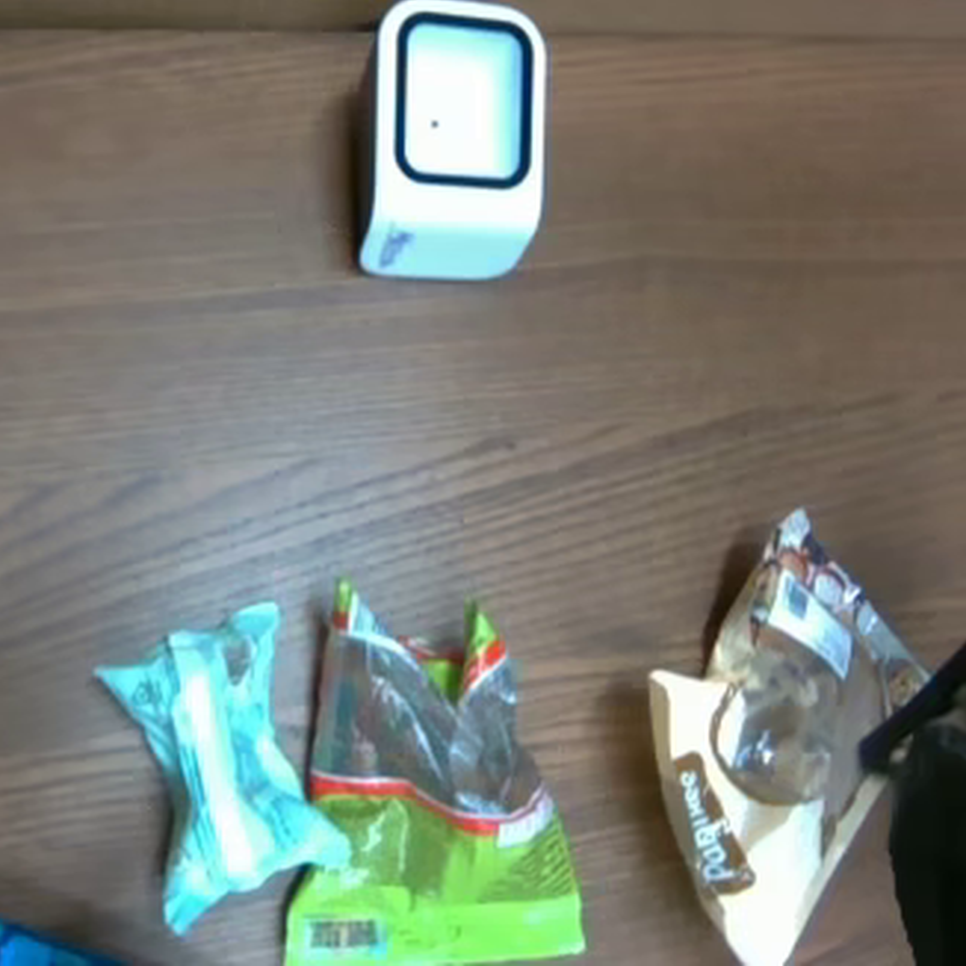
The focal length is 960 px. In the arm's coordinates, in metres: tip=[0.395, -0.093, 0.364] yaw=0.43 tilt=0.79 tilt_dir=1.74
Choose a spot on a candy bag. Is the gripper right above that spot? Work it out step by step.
Candy bag: at (196, 695)
Going straight down, the gripper lands at: (165, 739)
Error right in the picture ~ 0.011 m
Error up in the picture ~ 0.018 m
Picture right, in the arm's axes = (cos(yaw), sin(yaw)) = (cos(0.43), sin(0.43)) = (0.909, 0.417)
Picture up, in the arm's axes = (-sin(yaw), cos(yaw)) = (-0.417, 0.909)
Move = error right * picture right + error up * picture up = 0.011 * (0.909, 0.417) + 0.018 * (-0.417, 0.909) = (0.002, 0.021) m
Goal = tip + move = (0.395, -0.093) + (0.002, 0.021) = (0.397, -0.072) m
Length of the move = sqrt(0.002**2 + 0.021**2) = 0.021 m
Lined up (within 0.02 m)? 0.021 >= 0.02, so no
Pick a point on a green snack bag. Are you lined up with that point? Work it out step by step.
Green snack bag: at (450, 890)
Going straight down, the gripper lands at: (165, 739)
Error right in the picture ~ 0.130 m
Error up in the picture ~ -0.064 m
Picture right, in the arm's axes = (cos(yaw), sin(yaw)) = (cos(0.43), sin(0.43)) = (0.909, 0.417)
Picture up, in the arm's axes = (-sin(yaw), cos(yaw)) = (-0.417, 0.909)
Move = error right * picture right + error up * picture up = 0.130 * (0.909, 0.417) + (-0.064) * (-0.417, 0.909) = (0.145, -0.004) m
Goal = tip + move = (0.395, -0.093) + (0.145, -0.004) = (0.540, -0.097) m
Length of the move = sqrt(0.145**2 + (-0.004)**2) = 0.145 m
Lined up (within 0.02 m)? 0.145 >= 0.02, so no
